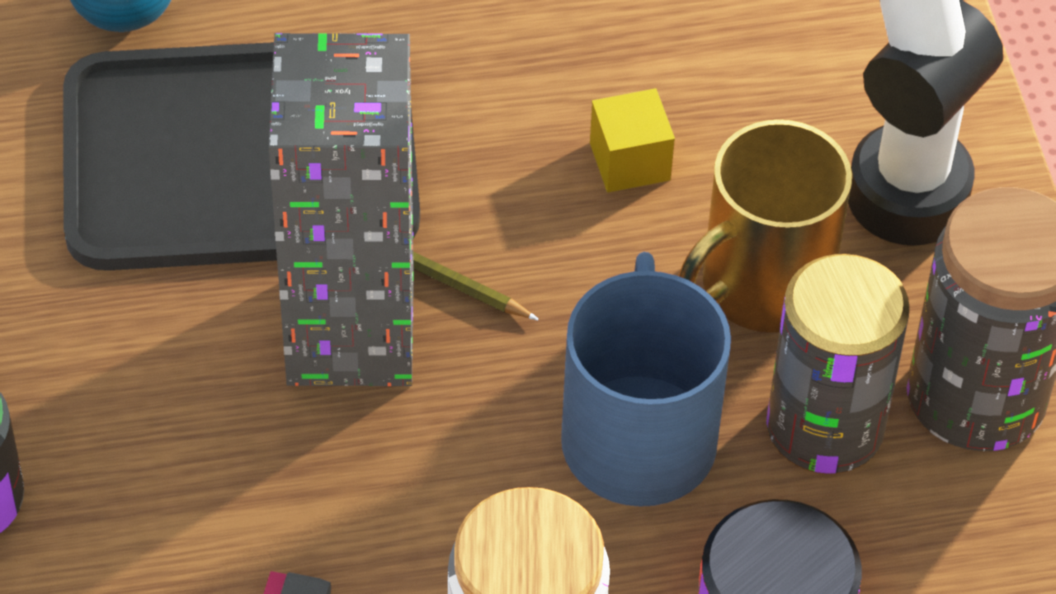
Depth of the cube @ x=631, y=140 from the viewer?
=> 1.8 metres.
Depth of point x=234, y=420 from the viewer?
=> 1.7 metres.
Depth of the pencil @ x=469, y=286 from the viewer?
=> 1.7 metres.
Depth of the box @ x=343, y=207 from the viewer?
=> 1.6 metres.
